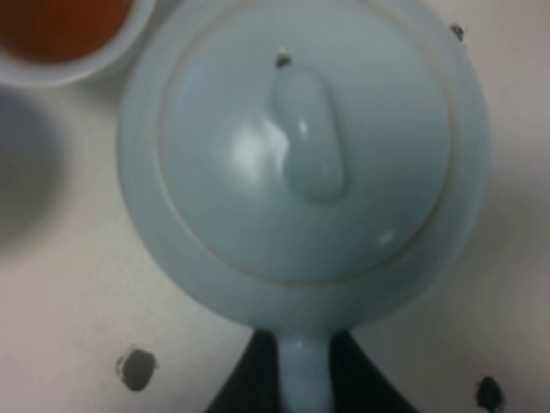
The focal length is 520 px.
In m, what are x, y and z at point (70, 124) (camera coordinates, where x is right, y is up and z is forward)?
(-0.064, 0.027, 0.165)

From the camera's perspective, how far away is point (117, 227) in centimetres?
16.2

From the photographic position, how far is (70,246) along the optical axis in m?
0.161

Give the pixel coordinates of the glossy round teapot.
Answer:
(305,163)

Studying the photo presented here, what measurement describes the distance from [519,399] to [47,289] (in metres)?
0.131

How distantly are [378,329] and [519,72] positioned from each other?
0.313 ft

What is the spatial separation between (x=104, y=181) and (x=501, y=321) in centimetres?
11.8

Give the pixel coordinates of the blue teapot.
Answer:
(301,146)

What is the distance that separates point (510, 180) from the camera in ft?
0.549

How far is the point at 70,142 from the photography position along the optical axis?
16.4 centimetres

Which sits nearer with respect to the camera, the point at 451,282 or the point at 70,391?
the point at 70,391

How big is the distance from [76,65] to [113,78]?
0.133ft

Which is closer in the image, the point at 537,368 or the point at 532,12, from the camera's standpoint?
the point at 537,368

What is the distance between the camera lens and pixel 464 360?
0.529ft

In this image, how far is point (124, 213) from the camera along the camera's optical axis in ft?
0.532

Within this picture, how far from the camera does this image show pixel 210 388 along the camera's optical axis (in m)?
0.158

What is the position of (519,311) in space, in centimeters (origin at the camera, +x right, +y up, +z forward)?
(7.7, -3.2, 16.3)

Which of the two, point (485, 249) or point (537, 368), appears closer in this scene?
point (537, 368)

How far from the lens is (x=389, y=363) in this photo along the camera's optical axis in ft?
0.527
